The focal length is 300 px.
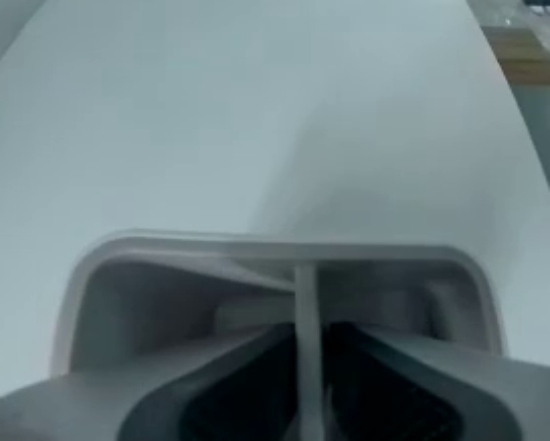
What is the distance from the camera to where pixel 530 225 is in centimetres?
13.8

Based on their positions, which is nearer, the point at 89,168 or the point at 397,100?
the point at 397,100

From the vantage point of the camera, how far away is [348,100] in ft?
0.619

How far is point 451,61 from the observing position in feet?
0.594

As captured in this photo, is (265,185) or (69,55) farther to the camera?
(69,55)

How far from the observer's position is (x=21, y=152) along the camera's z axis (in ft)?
0.801

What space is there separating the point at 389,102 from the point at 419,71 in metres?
0.038

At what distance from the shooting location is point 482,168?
0.154m

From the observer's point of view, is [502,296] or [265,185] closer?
[502,296]

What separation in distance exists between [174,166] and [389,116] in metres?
0.145

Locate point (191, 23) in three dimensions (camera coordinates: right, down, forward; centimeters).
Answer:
(-8.5, -18.6, 25.3)

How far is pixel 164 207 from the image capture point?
0.192 m

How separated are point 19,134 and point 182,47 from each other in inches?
7.45

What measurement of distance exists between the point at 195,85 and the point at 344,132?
0.124 m

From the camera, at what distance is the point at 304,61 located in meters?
0.207

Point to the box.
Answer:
(257, 266)

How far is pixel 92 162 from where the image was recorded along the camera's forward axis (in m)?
0.218

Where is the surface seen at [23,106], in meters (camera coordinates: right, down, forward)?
(-0.275, -0.112, 0.269)
